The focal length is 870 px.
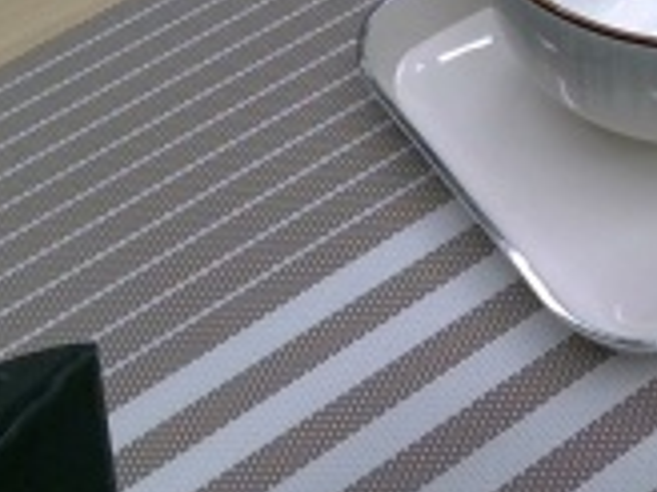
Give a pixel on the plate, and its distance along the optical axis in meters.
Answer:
(650,230), 0.234 meters

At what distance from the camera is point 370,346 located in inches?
9.29

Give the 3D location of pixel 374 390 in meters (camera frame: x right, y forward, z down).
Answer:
(0.012, 0.228, 0.038)

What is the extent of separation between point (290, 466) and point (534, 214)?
0.098 metres

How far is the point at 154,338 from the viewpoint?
10.00 inches

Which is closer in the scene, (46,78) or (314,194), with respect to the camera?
(314,194)

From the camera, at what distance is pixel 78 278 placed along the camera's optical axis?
10.72 inches

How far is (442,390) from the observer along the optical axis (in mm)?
224

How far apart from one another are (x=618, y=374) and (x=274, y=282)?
0.101 meters

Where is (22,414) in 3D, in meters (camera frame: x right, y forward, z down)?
(-0.026, 0.079, 0.015)

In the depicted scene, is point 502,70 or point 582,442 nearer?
point 582,442

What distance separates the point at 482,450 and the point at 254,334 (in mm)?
73

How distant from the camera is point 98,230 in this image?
0.281 metres

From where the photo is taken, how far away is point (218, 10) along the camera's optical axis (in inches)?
12.88

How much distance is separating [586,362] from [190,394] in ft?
0.350

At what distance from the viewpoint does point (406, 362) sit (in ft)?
0.757

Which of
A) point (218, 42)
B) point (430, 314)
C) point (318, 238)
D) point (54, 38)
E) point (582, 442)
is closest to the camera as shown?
point (582, 442)

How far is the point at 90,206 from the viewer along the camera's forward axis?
28.7 cm
